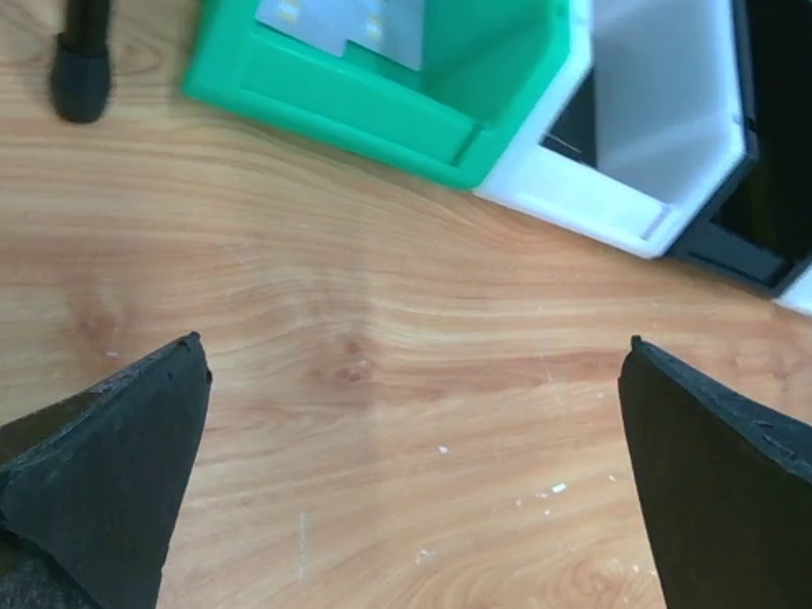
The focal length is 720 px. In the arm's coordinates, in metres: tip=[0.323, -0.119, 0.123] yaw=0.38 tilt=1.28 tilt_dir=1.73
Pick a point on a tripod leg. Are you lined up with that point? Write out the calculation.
Tripod leg: pixel (80, 81)
Where the gripper would land if lowered vertically: (214, 407)
Error right in the picture ≈ -0.059 m
Error up in the picture ≈ 0.089 m
Picture right, in the arm's axes = (cos(yaw), sin(yaw)) = (cos(0.38), sin(0.38)) = (0.929, 0.371)
Picture up, in the arm's axes = (-sin(yaw), cos(yaw)) = (-0.371, 0.929)
Move = error right * picture right + error up * picture up = -0.059 * (0.929, 0.371) + 0.089 * (-0.371, 0.929) = (-0.088, 0.061) m
Target = tip + move = (0.323, -0.119) + (-0.088, 0.061) = (0.235, -0.058) m
Length of the move = sqrt((-0.088)^2 + 0.061^2) = 0.107 m
Lined up (within 0.02 m)? 0.107 >= 0.02, so no
